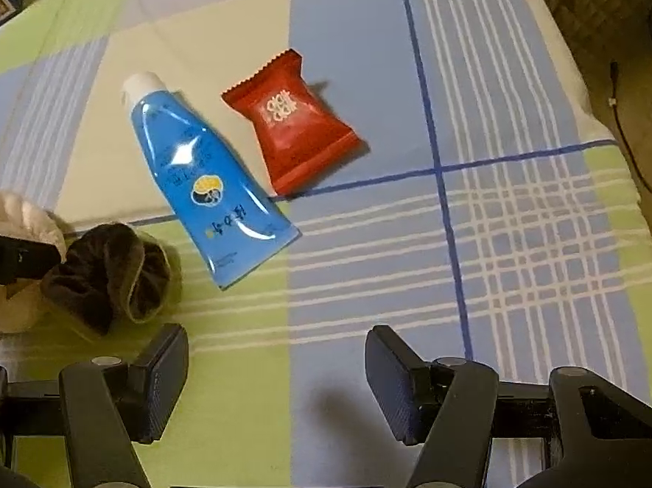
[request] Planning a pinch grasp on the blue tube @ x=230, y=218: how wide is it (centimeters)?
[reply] 4.3 centimetres
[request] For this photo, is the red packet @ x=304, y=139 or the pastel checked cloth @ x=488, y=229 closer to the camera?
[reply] the pastel checked cloth
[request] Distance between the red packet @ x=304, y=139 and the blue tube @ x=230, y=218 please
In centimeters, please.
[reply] 5.4 centimetres
